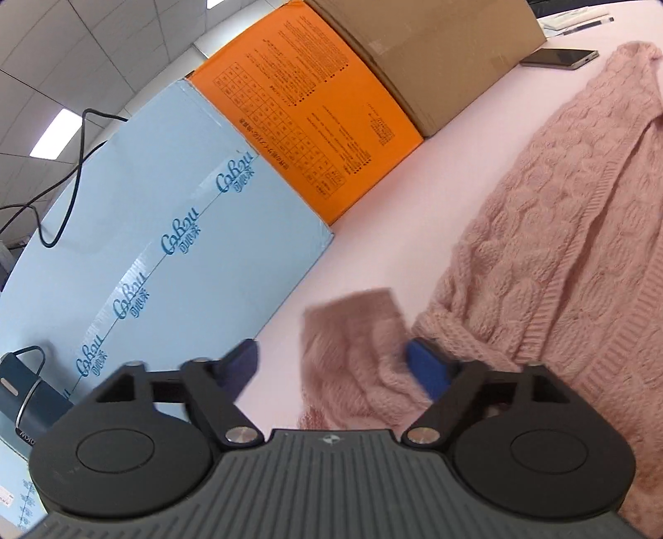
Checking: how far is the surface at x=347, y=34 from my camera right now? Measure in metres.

0.323 metres

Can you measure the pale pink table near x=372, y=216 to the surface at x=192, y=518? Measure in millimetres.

349 millimetres

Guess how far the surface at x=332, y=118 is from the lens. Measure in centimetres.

37.4 centimetres

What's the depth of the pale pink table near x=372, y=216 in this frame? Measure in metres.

0.360 metres

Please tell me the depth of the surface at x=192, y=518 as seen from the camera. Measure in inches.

1.4 inches

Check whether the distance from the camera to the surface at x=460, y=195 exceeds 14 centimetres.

Yep

